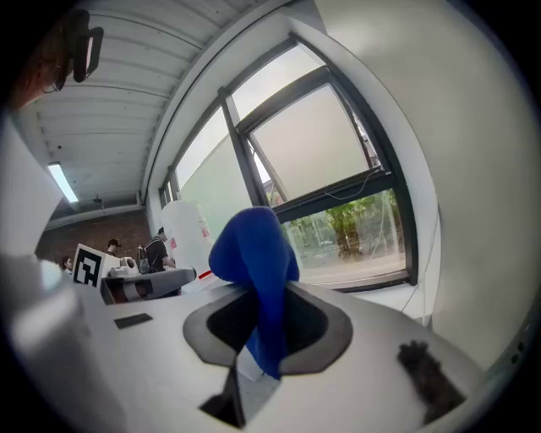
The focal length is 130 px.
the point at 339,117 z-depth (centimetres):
67.7
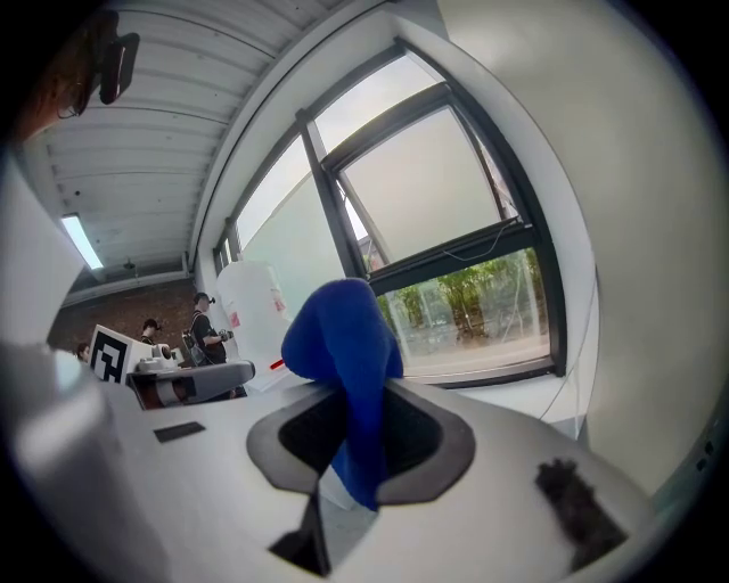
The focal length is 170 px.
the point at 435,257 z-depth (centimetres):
72.6
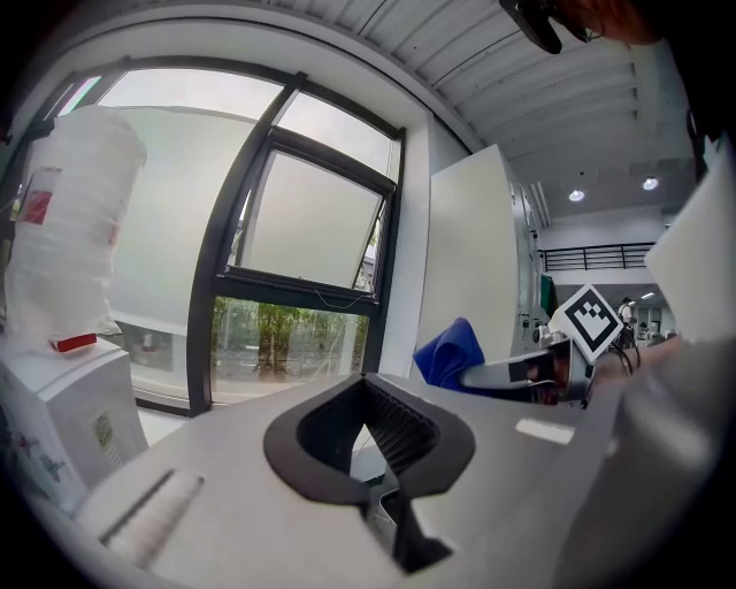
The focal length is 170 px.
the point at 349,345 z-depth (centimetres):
112.4
